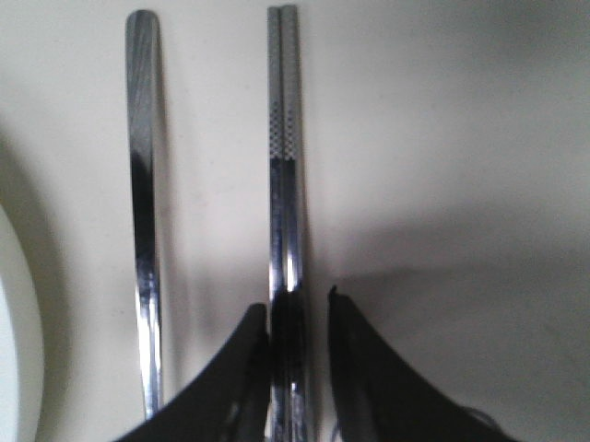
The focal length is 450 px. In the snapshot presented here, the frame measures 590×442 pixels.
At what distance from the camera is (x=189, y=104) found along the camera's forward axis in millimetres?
132

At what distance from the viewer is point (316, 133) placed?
0.410ft

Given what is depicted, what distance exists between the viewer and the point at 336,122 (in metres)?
0.124

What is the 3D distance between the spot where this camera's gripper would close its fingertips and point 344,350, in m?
0.028

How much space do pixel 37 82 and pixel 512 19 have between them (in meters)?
0.137

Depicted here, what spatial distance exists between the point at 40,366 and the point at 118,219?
5.2 cm

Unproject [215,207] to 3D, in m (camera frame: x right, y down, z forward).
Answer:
(-0.023, -0.001, 0.133)

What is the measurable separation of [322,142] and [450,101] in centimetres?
3.4

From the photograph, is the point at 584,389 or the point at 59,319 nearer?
the point at 584,389

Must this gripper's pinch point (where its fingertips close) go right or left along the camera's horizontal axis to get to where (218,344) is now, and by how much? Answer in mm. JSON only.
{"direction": "left", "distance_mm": 25}

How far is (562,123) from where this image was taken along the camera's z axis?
11.2cm

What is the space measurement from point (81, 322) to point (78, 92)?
7.2cm

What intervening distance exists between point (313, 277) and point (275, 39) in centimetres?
6.7

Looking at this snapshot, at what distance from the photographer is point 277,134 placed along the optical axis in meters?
0.125

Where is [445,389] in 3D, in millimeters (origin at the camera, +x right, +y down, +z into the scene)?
(41, 48, 122)

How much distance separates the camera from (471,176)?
0.384ft

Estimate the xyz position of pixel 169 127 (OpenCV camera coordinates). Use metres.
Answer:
(-0.036, -0.024, 0.134)

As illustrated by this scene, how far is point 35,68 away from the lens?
0.142 metres

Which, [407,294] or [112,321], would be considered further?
[112,321]

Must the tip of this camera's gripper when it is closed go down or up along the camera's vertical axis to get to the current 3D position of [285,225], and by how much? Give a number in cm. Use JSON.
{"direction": "up", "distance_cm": 2.8}

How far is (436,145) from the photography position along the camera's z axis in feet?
0.388

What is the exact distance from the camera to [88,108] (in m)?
0.139

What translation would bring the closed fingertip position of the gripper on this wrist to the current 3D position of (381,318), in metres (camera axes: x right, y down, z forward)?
(0.021, -0.002, 0.008)

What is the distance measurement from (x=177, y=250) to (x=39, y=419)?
0.248 feet

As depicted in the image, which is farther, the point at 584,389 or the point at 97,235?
the point at 97,235
